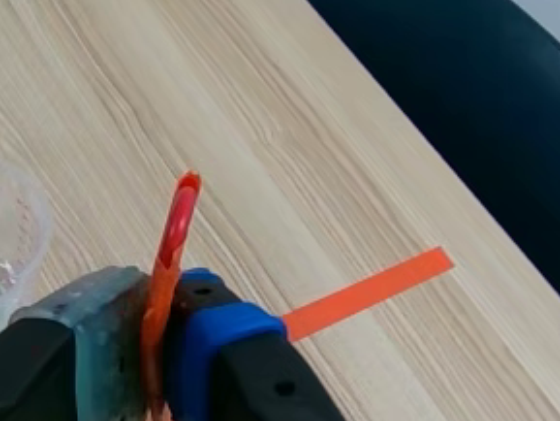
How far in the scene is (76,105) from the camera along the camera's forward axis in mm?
559

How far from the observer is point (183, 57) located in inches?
24.42

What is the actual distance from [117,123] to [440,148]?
273mm

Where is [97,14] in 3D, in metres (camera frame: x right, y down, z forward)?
(-0.149, -0.158, 0.623)

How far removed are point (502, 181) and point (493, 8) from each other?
0.145m

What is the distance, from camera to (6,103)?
54.2cm

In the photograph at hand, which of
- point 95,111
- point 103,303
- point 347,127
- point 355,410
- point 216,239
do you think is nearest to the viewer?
point 103,303

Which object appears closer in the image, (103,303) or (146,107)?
(103,303)

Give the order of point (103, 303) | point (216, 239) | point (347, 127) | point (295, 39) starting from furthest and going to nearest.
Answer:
point (295, 39), point (347, 127), point (216, 239), point (103, 303)

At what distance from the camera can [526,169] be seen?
2.038ft

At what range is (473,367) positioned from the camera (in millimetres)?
515

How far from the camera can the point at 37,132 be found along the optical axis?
534 mm

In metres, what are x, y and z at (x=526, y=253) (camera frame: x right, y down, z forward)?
(0.194, 0.035, 0.615)

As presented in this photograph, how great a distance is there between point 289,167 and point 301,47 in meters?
0.139

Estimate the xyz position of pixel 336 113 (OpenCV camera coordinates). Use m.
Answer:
(0.044, -0.077, 0.630)

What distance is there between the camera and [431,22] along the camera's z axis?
2.193ft

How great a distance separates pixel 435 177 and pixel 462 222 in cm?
4.5

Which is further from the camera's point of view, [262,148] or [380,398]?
[262,148]

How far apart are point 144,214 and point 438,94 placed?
28.6 centimetres

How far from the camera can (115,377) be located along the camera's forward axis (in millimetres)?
113

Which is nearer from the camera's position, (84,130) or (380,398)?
(380,398)

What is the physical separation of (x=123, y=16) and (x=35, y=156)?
0.548 feet

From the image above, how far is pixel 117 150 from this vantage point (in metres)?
0.545
